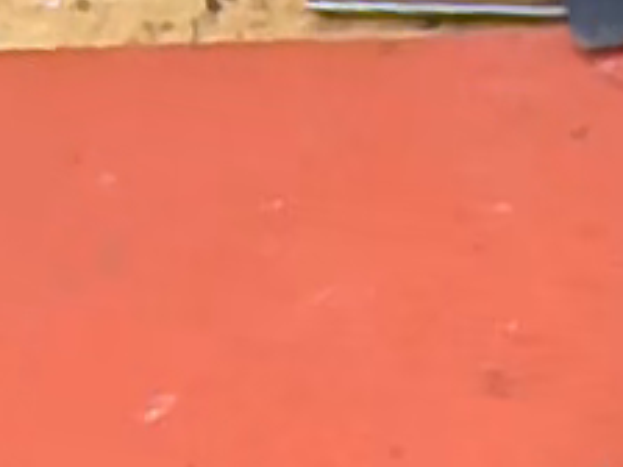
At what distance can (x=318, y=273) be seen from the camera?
23.8cm

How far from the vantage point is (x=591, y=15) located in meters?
0.245

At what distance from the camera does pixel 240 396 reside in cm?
23.3

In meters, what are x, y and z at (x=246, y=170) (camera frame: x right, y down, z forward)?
(-0.010, -0.009, 0.245)

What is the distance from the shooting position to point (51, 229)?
0.245 metres

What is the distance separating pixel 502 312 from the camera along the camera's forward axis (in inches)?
9.25

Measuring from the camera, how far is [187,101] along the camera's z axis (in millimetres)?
252

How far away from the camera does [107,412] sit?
0.771 feet

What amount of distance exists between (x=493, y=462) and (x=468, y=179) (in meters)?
0.044

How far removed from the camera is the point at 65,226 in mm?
245

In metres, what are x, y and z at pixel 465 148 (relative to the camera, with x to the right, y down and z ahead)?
(0.024, -0.013, 0.244)

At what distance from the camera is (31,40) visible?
0.851 ft

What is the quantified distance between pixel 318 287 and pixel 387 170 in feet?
0.071

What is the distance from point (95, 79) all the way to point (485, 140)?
0.062m

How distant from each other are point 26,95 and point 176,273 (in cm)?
3.9

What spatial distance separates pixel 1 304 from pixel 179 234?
2.8 centimetres

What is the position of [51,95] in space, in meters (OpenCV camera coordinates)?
(-0.040, -0.021, 0.254)

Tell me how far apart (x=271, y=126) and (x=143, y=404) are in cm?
4.7
